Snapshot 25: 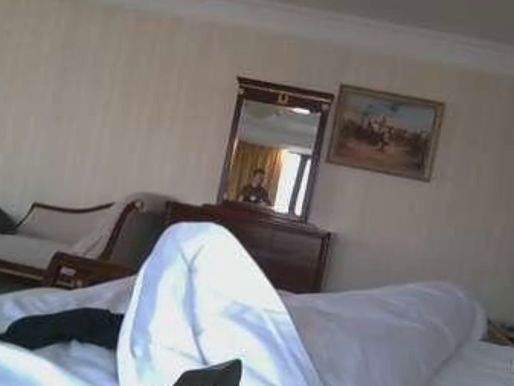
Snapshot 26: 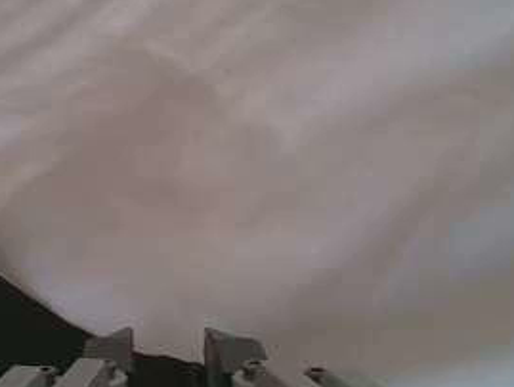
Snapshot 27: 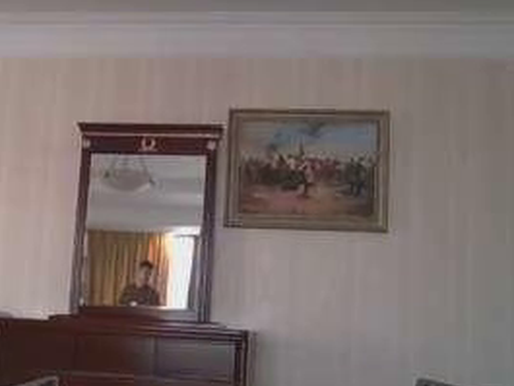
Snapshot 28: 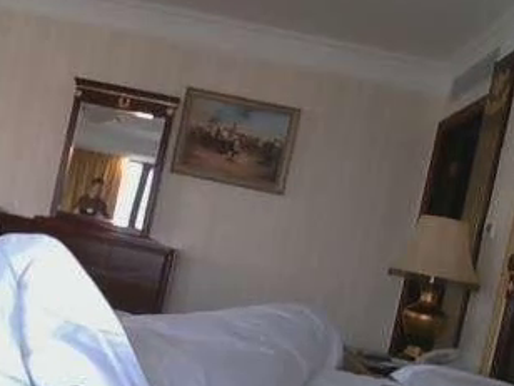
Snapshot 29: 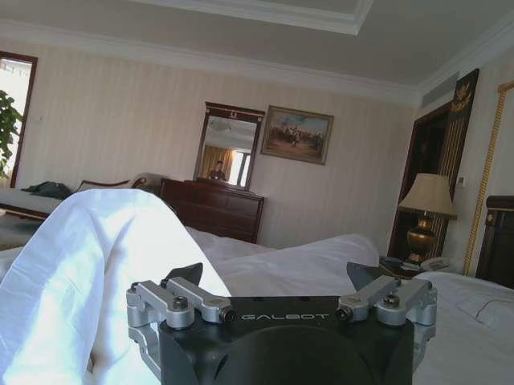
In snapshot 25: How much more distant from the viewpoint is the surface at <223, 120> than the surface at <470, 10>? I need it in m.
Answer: About 0.9 meters.
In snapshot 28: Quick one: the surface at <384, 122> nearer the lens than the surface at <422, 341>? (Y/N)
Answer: N.
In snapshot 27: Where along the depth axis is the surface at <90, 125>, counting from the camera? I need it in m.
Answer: About 3.7 meters.
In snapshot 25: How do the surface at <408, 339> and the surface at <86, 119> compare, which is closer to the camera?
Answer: The surface at <408, 339>.
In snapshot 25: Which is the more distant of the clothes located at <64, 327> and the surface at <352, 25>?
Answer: The surface at <352, 25>.
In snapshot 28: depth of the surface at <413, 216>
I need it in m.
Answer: About 4.5 meters.
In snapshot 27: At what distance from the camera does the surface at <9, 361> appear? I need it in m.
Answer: About 3.2 meters.
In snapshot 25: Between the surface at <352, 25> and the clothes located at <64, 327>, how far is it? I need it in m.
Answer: About 3.7 meters.
